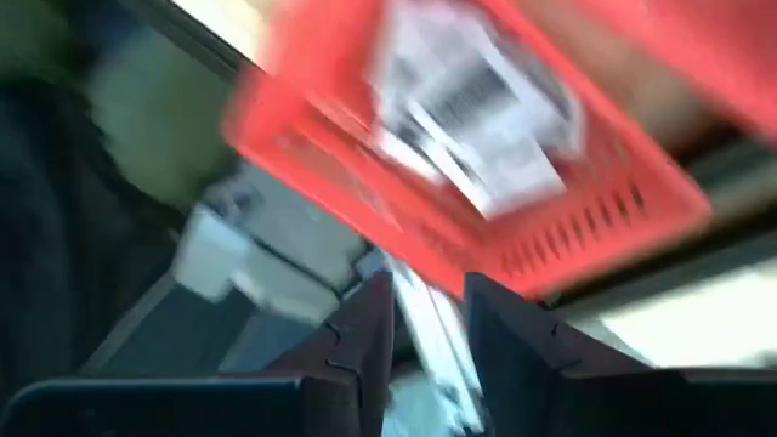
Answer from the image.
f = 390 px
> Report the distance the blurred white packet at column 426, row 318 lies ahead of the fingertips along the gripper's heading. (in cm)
9.7 cm
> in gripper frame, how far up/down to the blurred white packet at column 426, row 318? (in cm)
7.8 cm down
